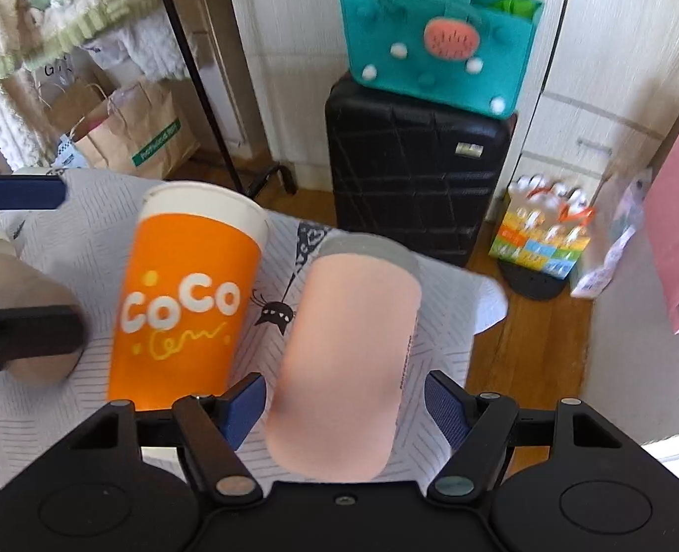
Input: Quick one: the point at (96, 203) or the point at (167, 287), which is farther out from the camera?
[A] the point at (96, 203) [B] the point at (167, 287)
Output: A
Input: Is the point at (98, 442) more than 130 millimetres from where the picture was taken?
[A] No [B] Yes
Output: A
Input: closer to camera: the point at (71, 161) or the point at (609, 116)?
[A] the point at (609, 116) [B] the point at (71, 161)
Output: A
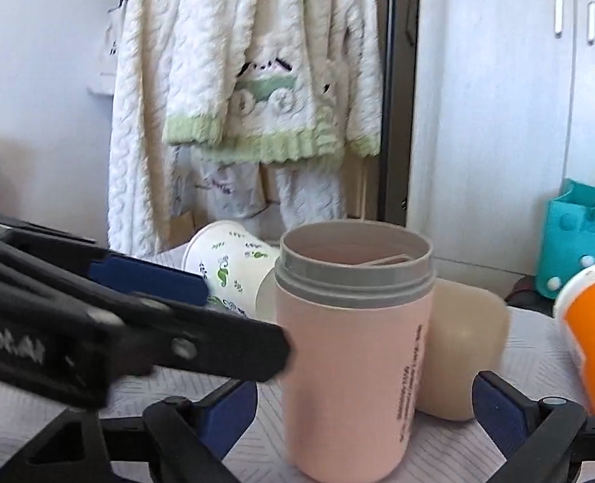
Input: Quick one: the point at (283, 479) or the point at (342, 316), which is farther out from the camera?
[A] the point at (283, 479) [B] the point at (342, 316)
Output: A
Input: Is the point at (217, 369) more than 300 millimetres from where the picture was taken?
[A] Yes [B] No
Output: B
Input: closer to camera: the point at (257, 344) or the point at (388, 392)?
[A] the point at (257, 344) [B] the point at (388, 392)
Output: A
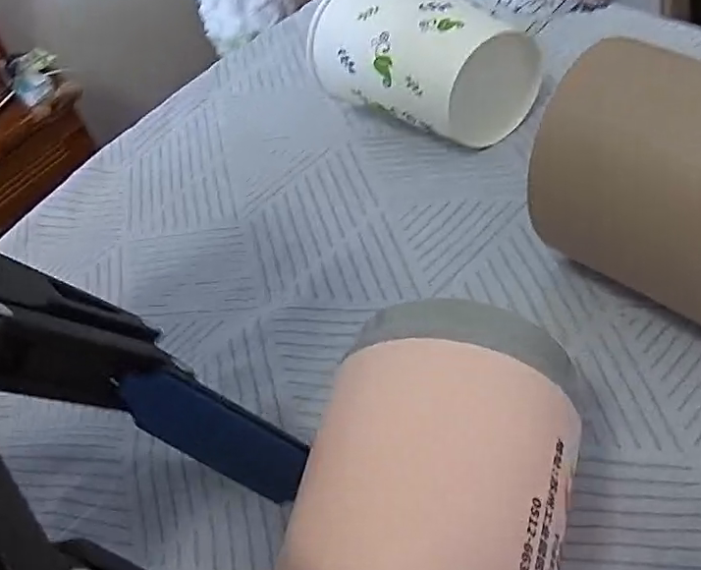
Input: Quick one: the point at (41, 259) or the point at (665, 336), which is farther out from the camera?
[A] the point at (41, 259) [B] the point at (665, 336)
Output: A
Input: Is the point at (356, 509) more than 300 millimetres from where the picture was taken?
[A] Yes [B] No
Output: B
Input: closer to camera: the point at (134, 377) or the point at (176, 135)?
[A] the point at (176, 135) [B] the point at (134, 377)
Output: B
